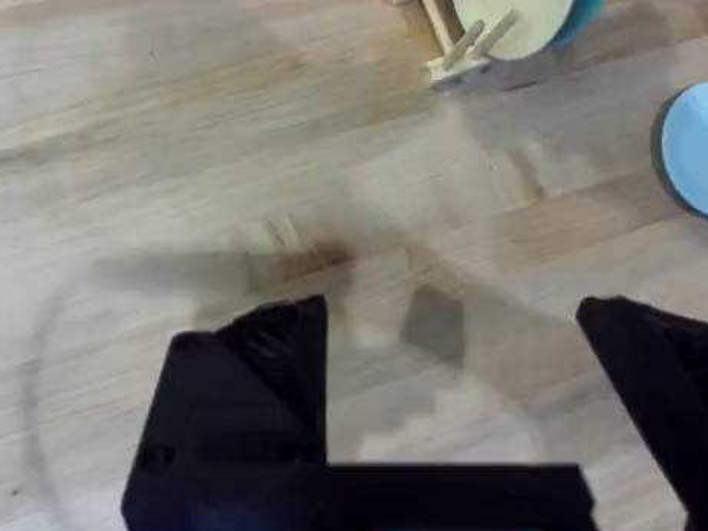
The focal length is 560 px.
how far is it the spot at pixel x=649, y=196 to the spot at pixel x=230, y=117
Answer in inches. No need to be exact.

13 inches

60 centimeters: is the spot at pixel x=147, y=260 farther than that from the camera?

no

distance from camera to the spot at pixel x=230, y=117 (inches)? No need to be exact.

15 inches

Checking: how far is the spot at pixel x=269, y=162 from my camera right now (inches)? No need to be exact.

15 inches

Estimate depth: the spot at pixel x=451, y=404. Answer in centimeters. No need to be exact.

41 centimeters

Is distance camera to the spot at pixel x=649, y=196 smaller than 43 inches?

yes

